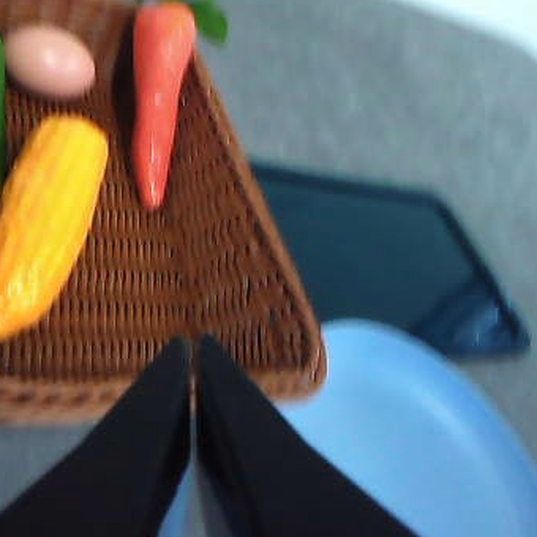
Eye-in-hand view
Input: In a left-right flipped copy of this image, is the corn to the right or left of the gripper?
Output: right
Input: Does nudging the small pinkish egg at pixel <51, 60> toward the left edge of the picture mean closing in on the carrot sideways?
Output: no
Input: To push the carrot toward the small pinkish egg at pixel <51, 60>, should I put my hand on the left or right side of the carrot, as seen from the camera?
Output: right
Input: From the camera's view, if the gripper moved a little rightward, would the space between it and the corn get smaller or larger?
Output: larger
